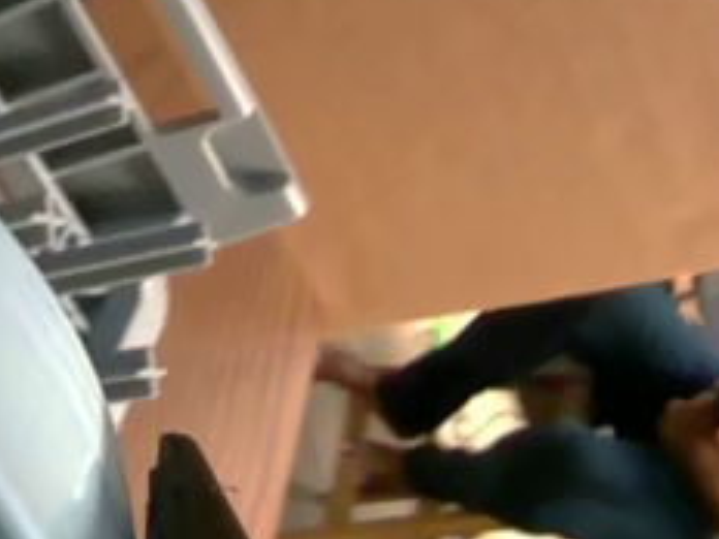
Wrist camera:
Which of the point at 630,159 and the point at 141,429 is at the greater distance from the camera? the point at 630,159
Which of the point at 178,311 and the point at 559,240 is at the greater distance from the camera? the point at 559,240
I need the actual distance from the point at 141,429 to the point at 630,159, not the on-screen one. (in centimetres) 26.6 cm
